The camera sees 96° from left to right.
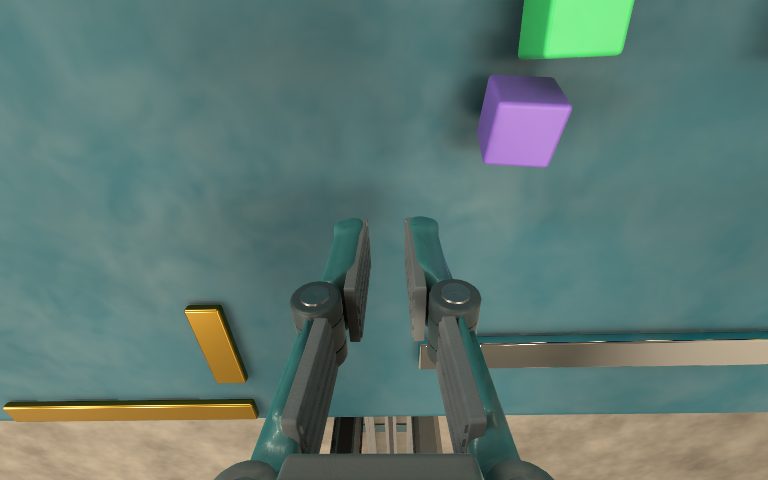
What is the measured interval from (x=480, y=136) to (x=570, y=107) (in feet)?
0.125

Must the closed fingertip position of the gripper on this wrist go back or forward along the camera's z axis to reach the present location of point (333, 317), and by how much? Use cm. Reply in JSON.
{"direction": "back", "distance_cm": 3.6}

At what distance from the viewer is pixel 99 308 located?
0.814ft

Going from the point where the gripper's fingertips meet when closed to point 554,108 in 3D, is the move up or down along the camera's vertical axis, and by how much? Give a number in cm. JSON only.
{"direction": "up", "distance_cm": 5.8}

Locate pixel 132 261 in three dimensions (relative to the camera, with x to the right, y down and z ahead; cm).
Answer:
(-16.2, 1.4, 22.6)

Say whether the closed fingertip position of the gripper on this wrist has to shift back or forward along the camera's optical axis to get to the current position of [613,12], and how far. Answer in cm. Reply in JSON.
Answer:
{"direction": "back", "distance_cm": 2.0}

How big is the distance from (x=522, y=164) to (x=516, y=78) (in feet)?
0.116

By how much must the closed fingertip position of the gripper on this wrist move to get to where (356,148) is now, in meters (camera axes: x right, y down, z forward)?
(-0.016, -0.057, 0.049)

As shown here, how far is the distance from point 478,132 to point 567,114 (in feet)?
0.132

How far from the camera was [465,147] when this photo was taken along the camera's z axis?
18.4 centimetres

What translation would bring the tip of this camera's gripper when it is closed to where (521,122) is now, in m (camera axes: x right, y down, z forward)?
(0.052, -0.054, -0.001)

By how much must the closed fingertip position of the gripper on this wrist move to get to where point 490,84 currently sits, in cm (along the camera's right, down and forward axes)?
(4.3, -7.4, 0.9)

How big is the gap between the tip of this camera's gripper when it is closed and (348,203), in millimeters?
76

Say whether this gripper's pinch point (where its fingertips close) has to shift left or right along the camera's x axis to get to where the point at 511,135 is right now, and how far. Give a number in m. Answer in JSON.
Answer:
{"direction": "right", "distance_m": 0.050}

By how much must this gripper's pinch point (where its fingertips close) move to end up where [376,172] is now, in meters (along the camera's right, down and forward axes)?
(-0.005, -0.046, 0.056)

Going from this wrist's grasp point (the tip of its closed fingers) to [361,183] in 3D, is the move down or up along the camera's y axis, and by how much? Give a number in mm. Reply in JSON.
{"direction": "up", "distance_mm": 41}

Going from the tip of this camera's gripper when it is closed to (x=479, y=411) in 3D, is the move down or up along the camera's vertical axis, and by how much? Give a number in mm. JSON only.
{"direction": "down", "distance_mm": 26}

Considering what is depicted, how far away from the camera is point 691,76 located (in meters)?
0.165

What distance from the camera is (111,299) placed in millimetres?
243

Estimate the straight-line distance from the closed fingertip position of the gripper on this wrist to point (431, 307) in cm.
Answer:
3.9
